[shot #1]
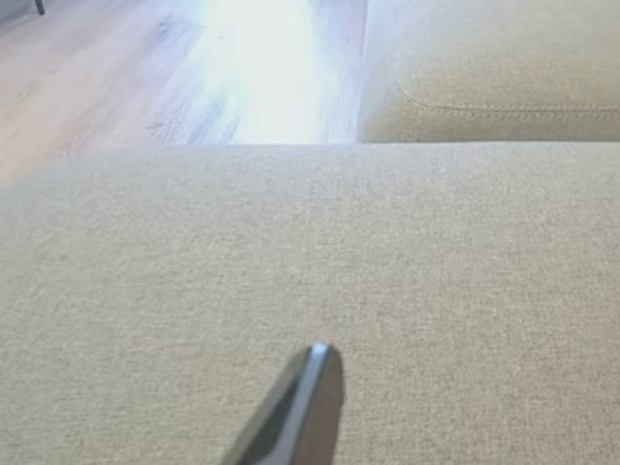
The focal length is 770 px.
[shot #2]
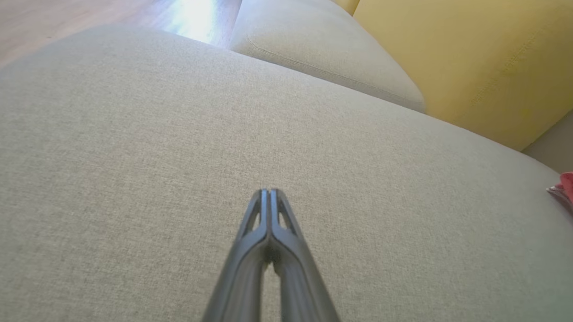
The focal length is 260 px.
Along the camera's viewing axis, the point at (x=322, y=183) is 0.25 meters out.
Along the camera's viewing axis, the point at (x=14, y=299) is 0.12 meters out.
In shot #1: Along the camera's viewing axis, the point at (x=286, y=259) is 0.38 meters out.
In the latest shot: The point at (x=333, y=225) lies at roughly 0.22 meters from the camera.
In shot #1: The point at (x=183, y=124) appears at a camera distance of 1.60 meters.
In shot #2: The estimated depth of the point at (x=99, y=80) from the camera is 0.26 meters.
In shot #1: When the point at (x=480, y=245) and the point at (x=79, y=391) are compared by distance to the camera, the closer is the point at (x=79, y=391).
